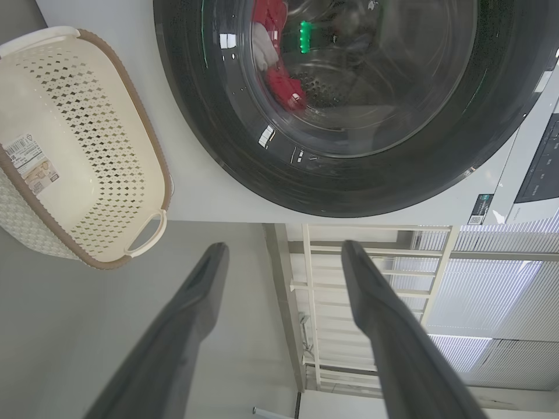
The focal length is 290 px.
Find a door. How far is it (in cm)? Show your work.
Pixel: (493, 116)
Endpoints: (180, 108), (530, 108)
Size in pixels = 530 - 180 = 350 px
True size ~ 46.2 cm
Depth = focal length * true size / size in pixels = 290 * 46.2 / 350 = 38.3 cm
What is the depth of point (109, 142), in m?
0.50
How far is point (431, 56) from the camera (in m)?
0.39
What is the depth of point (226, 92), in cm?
40.7
